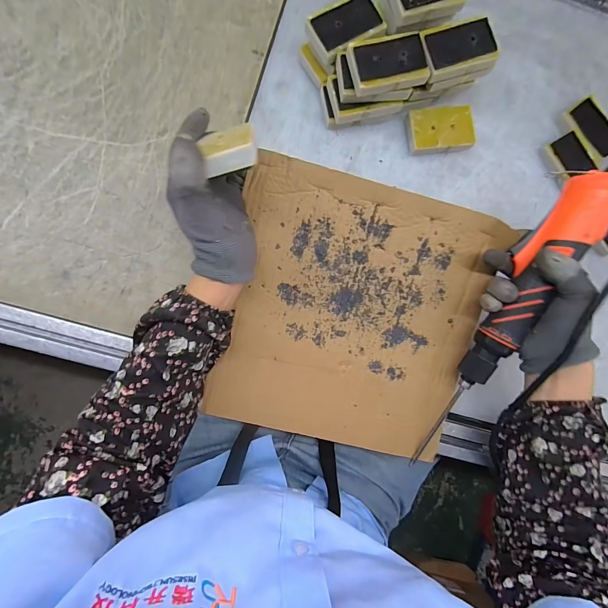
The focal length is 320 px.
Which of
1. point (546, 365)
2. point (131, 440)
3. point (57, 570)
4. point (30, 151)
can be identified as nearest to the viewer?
point (57, 570)

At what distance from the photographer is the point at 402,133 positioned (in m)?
0.415

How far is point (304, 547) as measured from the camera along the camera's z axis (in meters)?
0.246

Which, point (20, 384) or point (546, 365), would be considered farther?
point (20, 384)

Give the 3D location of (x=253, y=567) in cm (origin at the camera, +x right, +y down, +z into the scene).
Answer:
(-3.4, 17.7, 21.7)

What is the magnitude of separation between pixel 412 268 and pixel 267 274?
0.521 feet

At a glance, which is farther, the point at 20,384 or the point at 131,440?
the point at 20,384

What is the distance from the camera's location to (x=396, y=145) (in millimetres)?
416

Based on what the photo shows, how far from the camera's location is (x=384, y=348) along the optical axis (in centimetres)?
37.4

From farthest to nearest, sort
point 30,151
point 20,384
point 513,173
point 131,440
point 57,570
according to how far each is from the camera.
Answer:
1. point 20,384
2. point 513,173
3. point 30,151
4. point 131,440
5. point 57,570

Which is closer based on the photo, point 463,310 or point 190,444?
point 463,310

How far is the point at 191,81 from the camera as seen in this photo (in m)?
0.393

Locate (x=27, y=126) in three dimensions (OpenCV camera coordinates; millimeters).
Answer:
(-315, -202, 369)

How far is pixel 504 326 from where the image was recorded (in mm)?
331

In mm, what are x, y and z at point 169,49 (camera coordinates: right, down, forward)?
(-163, -309, 392)

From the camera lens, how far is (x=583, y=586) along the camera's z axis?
272mm

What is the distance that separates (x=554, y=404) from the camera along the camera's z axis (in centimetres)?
31.3

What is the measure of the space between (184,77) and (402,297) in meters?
0.369

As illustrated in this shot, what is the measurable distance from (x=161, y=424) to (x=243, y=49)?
44.3cm

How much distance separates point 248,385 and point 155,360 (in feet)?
0.384

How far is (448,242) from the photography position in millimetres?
350

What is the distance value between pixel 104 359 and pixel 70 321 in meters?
0.058

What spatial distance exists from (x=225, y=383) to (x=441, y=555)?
118.9cm
